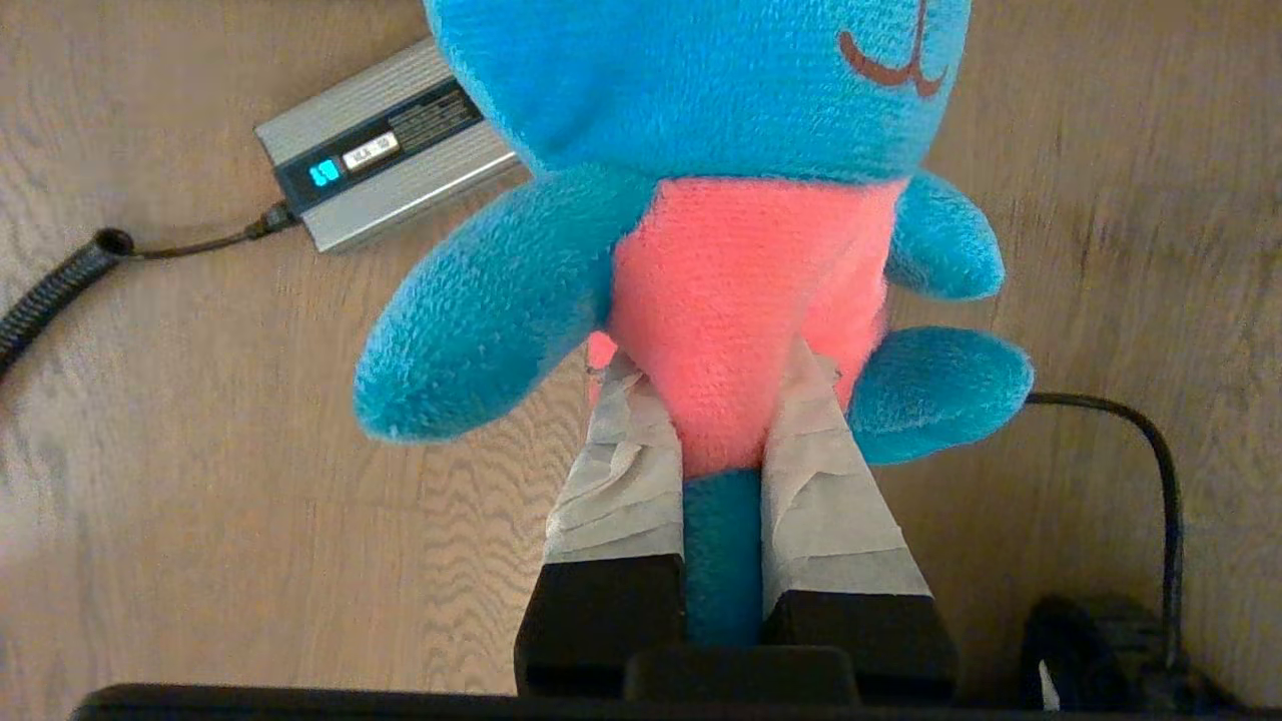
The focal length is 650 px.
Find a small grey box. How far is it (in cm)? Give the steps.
Position in the image: (385, 143)
Edges: (351, 78), (419, 212)
Apparent span = √((419 − 351)² + (212 − 78)²) = 150 px
Physical span ≈ 10.3 cm
Distance = focal length × physical span / apparent span = 650 × 10.3 / 150 = 44.6 cm
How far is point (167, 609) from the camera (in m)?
0.592
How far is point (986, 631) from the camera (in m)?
0.569
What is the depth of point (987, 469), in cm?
54.5
